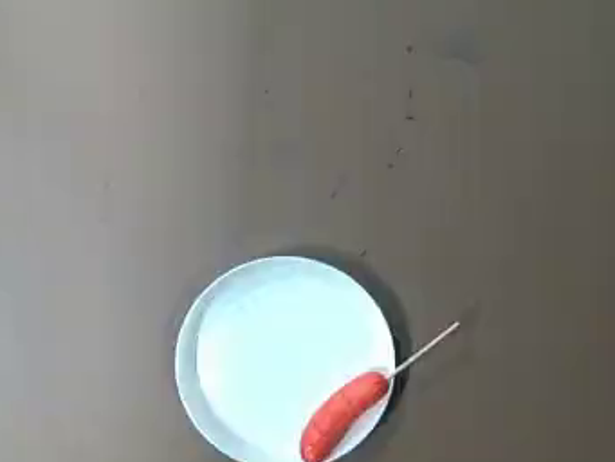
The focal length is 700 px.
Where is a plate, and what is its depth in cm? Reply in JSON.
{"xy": [255, 349], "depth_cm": 59.7}
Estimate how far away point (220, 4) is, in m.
0.566
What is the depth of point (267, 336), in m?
0.596
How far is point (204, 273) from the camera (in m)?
0.595
